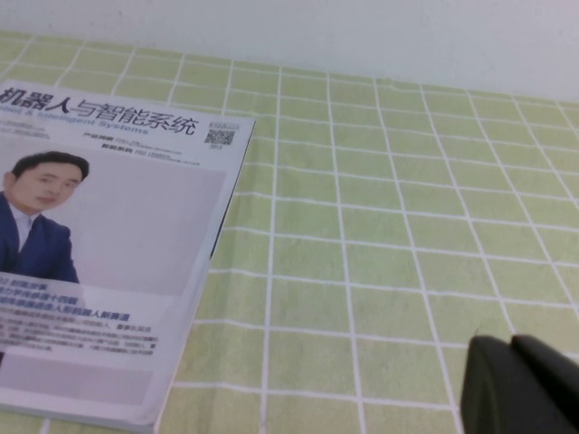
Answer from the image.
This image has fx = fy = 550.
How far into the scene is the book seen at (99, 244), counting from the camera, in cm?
33.6 cm.
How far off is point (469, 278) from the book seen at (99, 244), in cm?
Roughly 23.8 cm in a straight line.
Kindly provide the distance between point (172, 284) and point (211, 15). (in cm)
It's about 31.8 cm.
